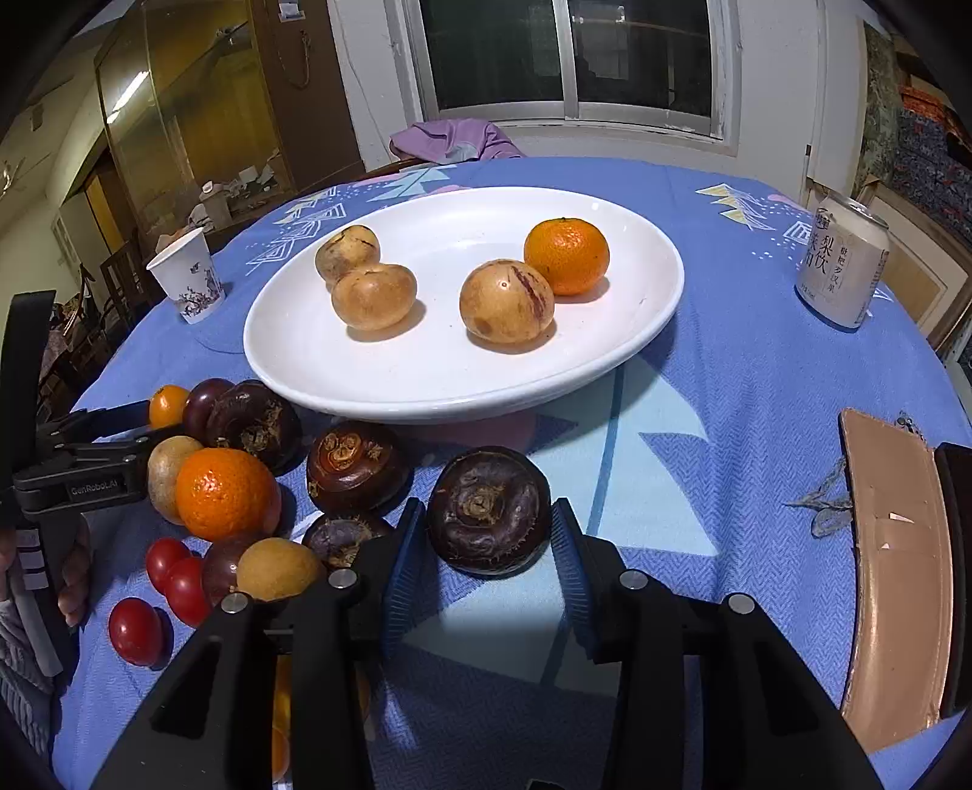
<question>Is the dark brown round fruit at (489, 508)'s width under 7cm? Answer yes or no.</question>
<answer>Yes.</answer>
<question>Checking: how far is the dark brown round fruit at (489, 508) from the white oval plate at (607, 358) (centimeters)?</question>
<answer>About 6.3cm apart.</answer>
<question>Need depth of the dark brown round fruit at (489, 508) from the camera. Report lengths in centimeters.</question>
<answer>Somewhere near 11.2cm.</answer>
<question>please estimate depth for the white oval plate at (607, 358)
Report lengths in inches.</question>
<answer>I'd say 4.8in.</answer>
